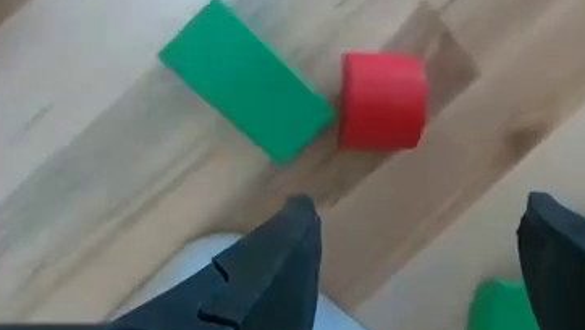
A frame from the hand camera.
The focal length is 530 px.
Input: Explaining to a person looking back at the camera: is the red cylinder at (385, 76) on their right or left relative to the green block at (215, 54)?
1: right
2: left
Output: 2
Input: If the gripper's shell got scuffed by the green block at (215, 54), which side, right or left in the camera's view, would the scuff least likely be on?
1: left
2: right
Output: 2
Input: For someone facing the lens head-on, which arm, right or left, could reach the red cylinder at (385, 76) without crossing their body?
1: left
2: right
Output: 1
